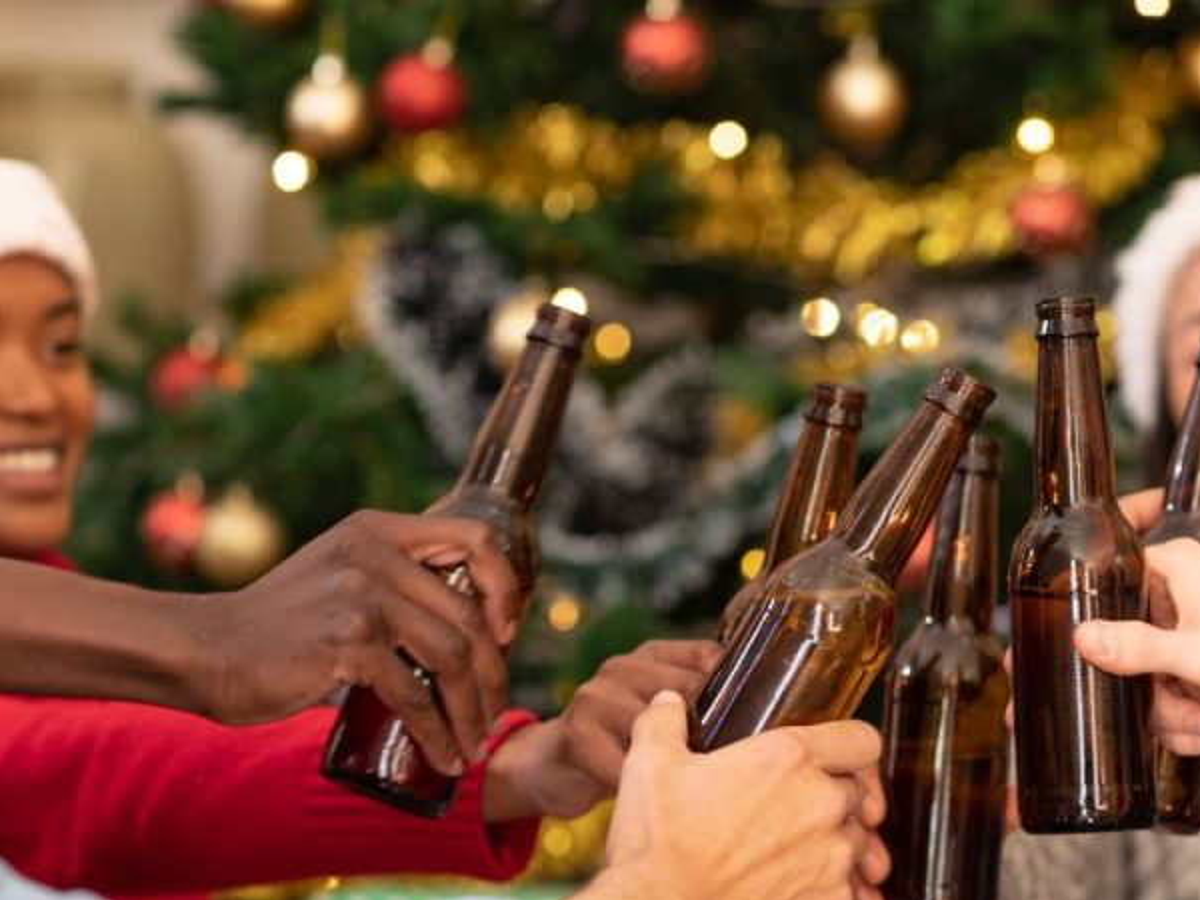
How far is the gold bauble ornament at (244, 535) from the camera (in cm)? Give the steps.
Endpoints: (198, 571), (271, 510)
Actual span ≈ 10.8 cm
Apparent span = √((271 - 198)² + (571 - 510)²) = 95 px
Focal length ≈ 2280 px
Distance from the camera = focal length · actual span / apparent span = 2280 · 10.8 / 95 = 259.2 cm
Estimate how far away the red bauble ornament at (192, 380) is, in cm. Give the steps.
Endpoints: (151, 392), (242, 364)
Actual span ≈ 11.7 cm
Apparent span = √((242 - 151)² + (392 - 364)²) = 95 px
Distance from the camera = focal length · actual span / apparent span = 2280 · 11.7 / 95 = 280.8 cm
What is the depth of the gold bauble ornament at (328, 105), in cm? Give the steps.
Endpoints: (327, 52), (327, 159)
Actual span ≈ 12.6 cm
Apparent span = 159 - 52 = 107 px
Distance from the camera = focal length · actual span / apparent span = 2280 · 12.6 / 107 = 268.5 cm
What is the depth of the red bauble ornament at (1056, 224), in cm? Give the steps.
Endpoints: (1010, 218), (1092, 218)
Actual span ≈ 9.1 cm
Apparent span = 1092 - 1010 = 82 px
Distance from the camera = focal length · actual span / apparent span = 2280 · 9.1 / 82 = 253.0 cm
